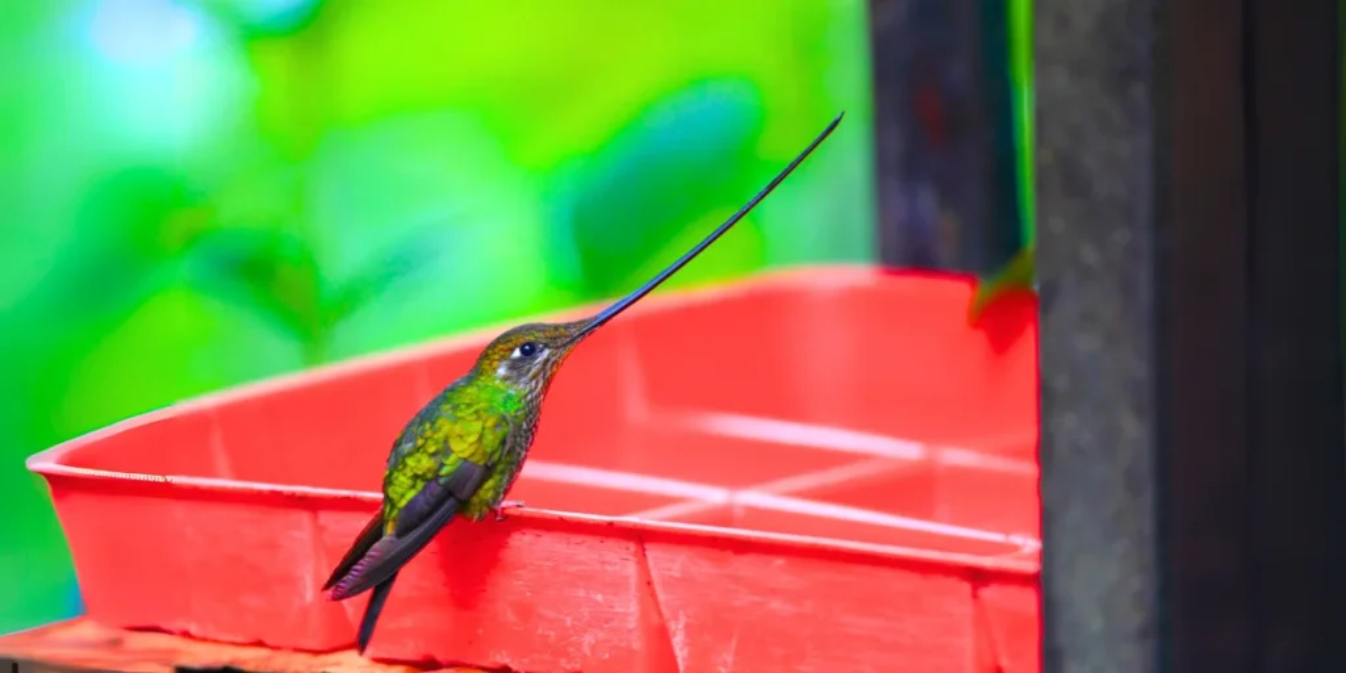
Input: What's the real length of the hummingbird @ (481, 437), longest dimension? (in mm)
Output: 180
